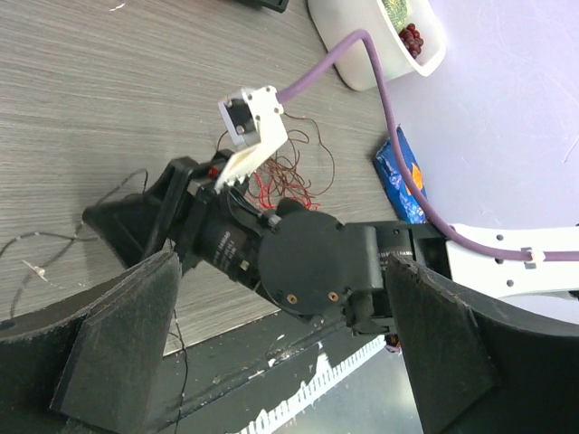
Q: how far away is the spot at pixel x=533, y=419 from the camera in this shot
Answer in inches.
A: 2.6 inches.
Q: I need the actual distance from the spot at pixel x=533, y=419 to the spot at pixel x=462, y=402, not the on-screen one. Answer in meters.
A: 0.022 meters.
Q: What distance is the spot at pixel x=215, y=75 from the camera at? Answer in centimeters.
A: 46.9 centimeters.
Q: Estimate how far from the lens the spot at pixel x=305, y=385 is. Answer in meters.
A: 0.463 meters.
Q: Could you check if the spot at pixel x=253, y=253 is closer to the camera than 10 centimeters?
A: No.
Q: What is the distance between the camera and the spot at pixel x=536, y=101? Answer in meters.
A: 0.741 meters.
